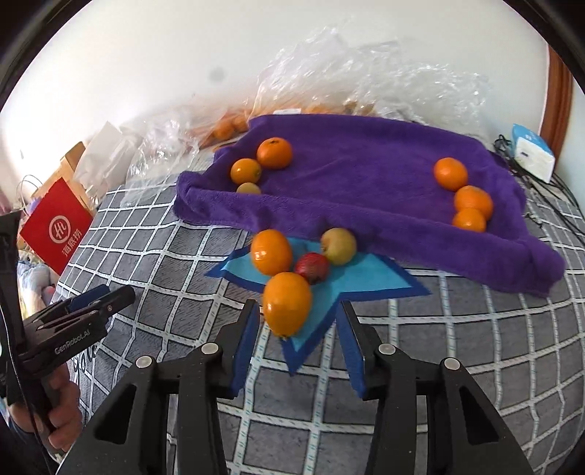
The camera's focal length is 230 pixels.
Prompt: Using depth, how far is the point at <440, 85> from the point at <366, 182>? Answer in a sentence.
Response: The Euclidean distance from the point at <440, 85> to the point at <366, 182> measures 0.259 metres.

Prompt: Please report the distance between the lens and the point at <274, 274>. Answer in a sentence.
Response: Looking through the camera, the point at <274, 274> is about 0.159 metres away.

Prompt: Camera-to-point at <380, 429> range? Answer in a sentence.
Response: The camera sees the point at <380, 429> at a depth of 0.039 metres.

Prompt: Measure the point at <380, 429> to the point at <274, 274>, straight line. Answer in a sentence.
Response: Taking depth into account, the point at <380, 429> and the point at <274, 274> are 0.128 metres apart.

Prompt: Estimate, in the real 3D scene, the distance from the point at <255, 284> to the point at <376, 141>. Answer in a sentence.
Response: A string stretched from the point at <255, 284> to the point at <376, 141> would measure 0.250 metres.

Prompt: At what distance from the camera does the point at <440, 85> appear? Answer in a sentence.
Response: In camera coordinates, the point at <440, 85> has a depth of 0.239 metres.

